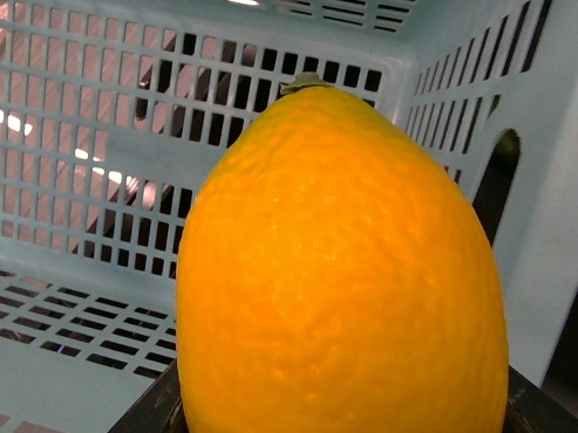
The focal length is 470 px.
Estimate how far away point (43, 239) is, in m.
0.36
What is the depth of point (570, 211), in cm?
12.0
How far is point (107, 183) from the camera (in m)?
0.34
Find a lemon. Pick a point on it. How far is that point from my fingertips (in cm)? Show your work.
Where the fingertips would meet: at (329, 349), depth ≈ 10.0 cm
Lemon: at (344, 356), depth ≈ 6.1 cm
Ahead = object depth - fingertip depth = 6.1 - 10.0 = -3.9 cm
Right of the fingertips ≈ -0.1 cm
Down from the fingertips ≈ -0.8 cm
Distance = √(ahead² + right² + down²) = √((-3.9)² + (-0.1)² + (-0.8)²) = 4.0 cm
